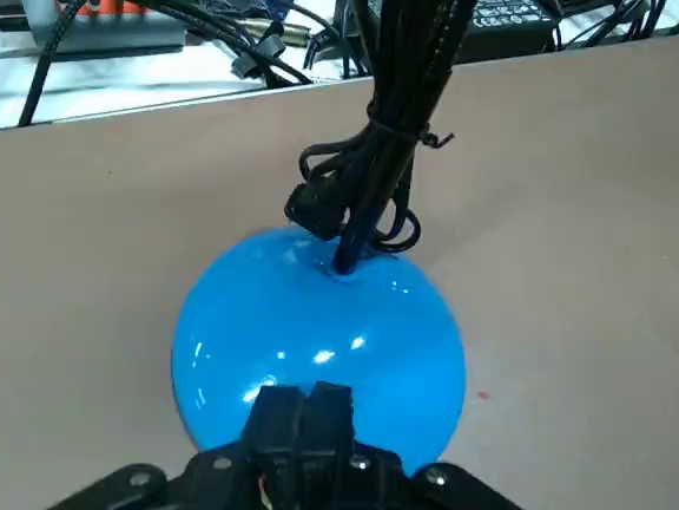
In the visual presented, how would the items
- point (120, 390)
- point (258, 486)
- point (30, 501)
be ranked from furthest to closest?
point (120, 390) > point (30, 501) > point (258, 486)

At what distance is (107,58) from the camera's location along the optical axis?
1.019 feet

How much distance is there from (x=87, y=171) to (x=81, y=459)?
0.151 m

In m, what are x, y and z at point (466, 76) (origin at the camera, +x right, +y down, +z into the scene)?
(0.104, -0.146, 0.378)

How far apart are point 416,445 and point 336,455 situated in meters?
0.101

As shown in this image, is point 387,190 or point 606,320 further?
point 606,320

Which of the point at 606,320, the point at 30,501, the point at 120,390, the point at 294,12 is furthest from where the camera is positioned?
the point at 294,12

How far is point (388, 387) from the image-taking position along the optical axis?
209 mm

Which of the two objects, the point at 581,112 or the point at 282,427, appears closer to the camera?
the point at 282,427

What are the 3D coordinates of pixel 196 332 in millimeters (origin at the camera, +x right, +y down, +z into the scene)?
(-64, 35, 203)

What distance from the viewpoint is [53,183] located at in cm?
24.1

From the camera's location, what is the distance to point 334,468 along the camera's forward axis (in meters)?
0.109

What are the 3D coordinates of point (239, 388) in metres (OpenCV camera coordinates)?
(-0.043, 0.058, 0.195)

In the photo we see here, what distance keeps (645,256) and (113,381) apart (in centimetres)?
32.9

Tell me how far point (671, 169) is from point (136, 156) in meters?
0.398

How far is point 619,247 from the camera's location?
0.308 meters

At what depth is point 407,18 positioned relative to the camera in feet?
0.406

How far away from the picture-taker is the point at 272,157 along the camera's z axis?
28.4 cm

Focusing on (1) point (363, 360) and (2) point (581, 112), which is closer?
(1) point (363, 360)

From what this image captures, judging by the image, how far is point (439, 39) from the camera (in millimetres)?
126

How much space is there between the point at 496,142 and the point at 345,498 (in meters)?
0.307

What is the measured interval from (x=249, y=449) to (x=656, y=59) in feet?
1.805

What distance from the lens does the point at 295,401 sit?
0.131 metres
